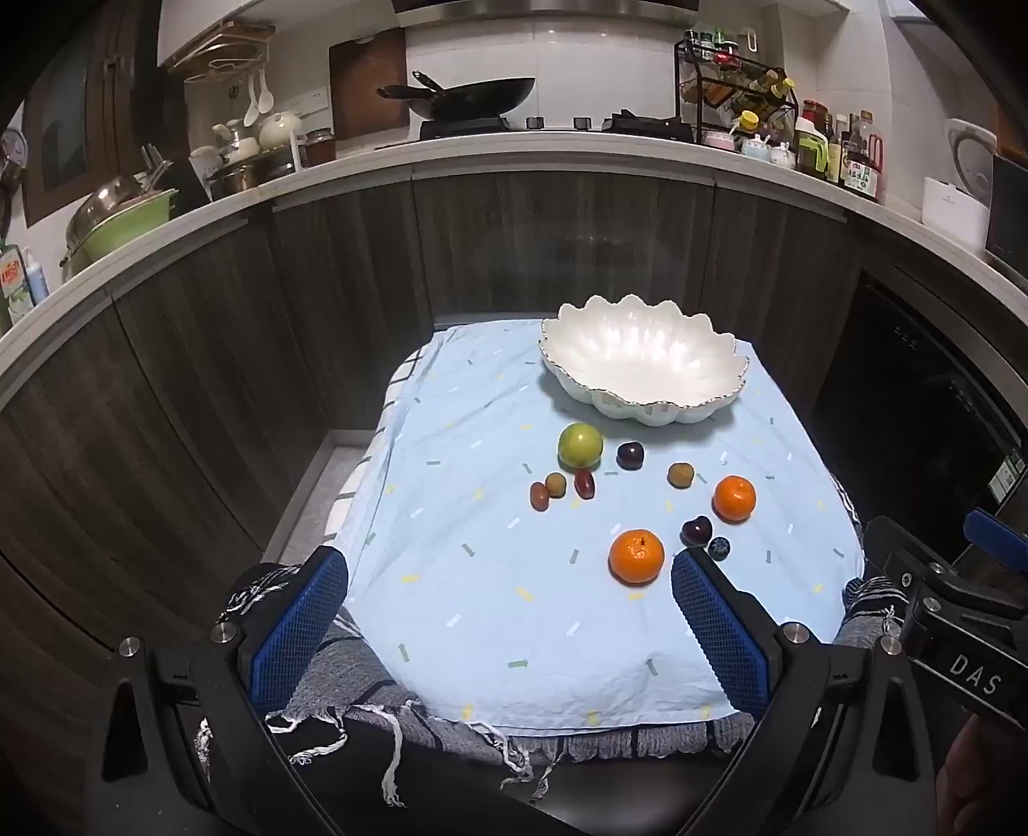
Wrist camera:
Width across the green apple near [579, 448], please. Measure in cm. About 4.7 cm.
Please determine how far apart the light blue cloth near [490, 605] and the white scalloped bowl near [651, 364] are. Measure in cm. About 42.8 cm.
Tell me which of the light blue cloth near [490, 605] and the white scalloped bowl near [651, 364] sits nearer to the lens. The light blue cloth.
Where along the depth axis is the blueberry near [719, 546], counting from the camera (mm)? About 320 mm.
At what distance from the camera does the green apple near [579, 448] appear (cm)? About 39.9 cm.
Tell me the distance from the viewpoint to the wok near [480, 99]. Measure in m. About 0.664 m.
